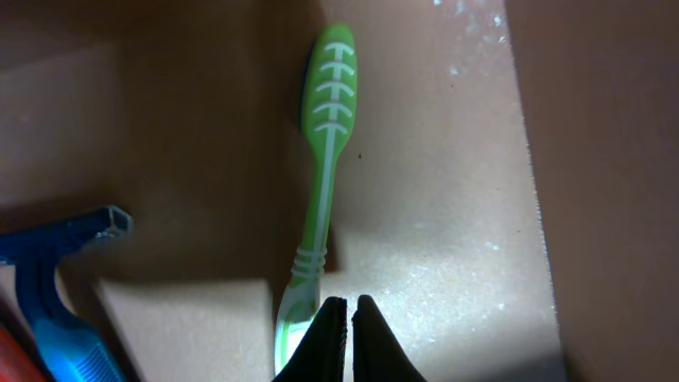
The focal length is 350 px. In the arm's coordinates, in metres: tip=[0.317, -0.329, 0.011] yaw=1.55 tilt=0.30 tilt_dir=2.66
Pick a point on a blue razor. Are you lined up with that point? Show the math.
Blue razor: at (79, 360)
Going straight down, the gripper lands at: (332, 284)
Offset right in the picture: about -0.069 m
Offset up in the picture: about -0.010 m
Picture right, in the arm's axes = (cos(yaw), sin(yaw)) = (cos(1.55), sin(1.55)) = (0.021, 1.000)
Picture up, in the arm's axes = (-sin(yaw), cos(yaw)) = (-1.000, 0.021)
Move = offset right * picture right + offset up * picture up = -0.069 * (0.021, 1.000) + (-0.010) * (-1.000, 0.021) = (0.009, -0.069) m
Goal = tip + move = (0.317, -0.329) + (0.009, -0.069) = (0.326, -0.398) m
Distance to move = sqrt(0.009^2 + (-0.069)^2) = 0.070 m
Lined up (within 0.02 m)? 0.070 >= 0.02, so no
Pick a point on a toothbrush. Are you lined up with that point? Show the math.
Toothbrush: at (331, 83)
Going straight down, the gripper lands at: (332, 284)
Offset right in the picture: about -0.002 m
Offset up in the picture: about 0.061 m
Picture right, in the arm's axes = (cos(yaw), sin(yaw)) = (cos(1.55), sin(1.55)) = (0.021, 1.000)
Picture up, in the arm's axes = (-sin(yaw), cos(yaw)) = (-1.000, 0.021)
Move = offset right * picture right + offset up * picture up = -0.002 * (0.021, 1.000) + 0.061 * (-1.000, 0.021) = (-0.061, -0.001) m
Goal = tip + move = (0.317, -0.329) + (-0.061, -0.001) = (0.256, -0.330) m
Distance to move = sqrt((-0.061)^2 + (-0.001)^2) = 0.061 m
Lined up (within 0.02 m)? 0.061 >= 0.02, so no
